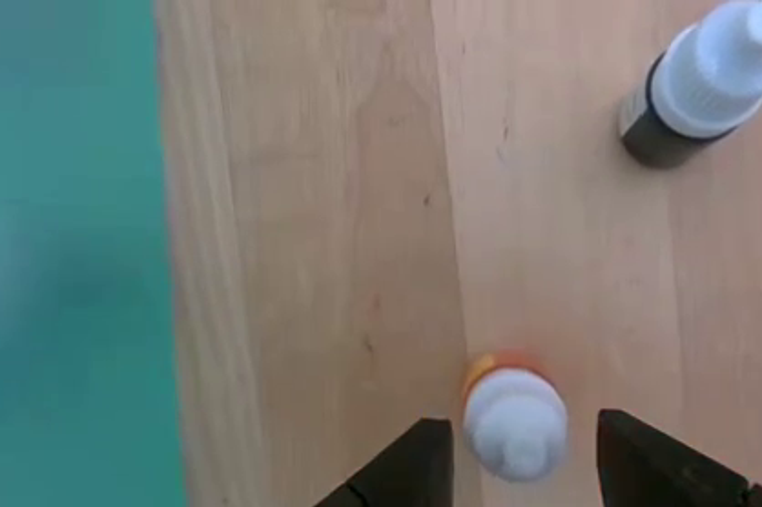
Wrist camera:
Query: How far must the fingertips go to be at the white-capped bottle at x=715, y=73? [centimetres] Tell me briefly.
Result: The distance separating the white-capped bottle at x=715, y=73 from the fingertips is 6.6 centimetres.
